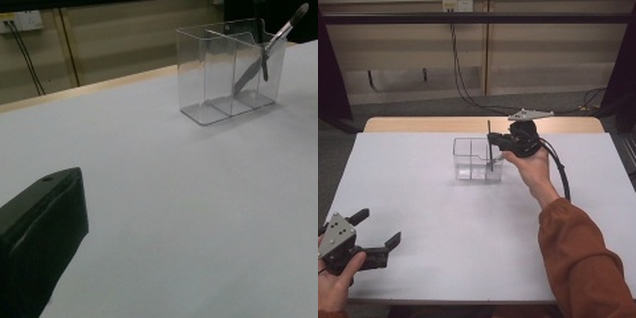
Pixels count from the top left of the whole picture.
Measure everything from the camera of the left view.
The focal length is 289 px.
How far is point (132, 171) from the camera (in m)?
0.276
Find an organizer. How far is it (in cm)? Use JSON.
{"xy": [209, 73], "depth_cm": 30.7}
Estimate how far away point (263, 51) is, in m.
0.330
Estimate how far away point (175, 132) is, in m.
0.335
